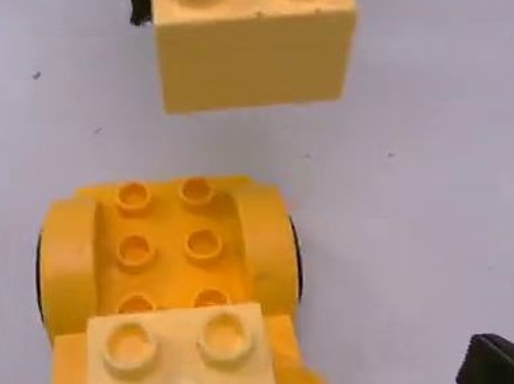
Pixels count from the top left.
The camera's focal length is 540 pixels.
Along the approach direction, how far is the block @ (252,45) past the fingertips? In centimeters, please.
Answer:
1.5
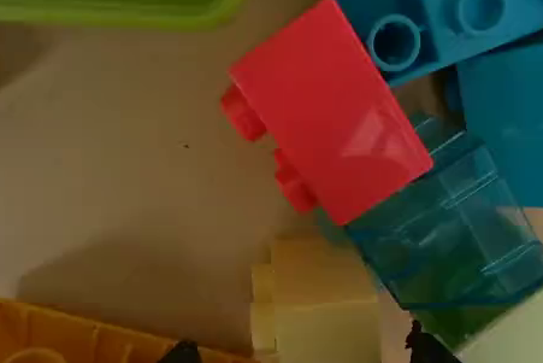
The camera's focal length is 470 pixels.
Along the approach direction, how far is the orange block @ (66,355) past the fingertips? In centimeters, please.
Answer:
1.1
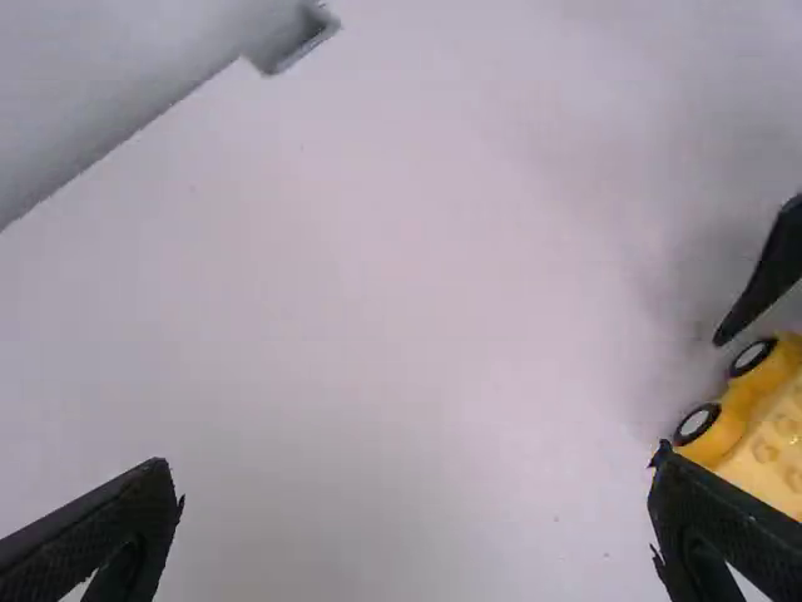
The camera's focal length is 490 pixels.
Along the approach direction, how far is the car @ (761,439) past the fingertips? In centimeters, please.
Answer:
9.5
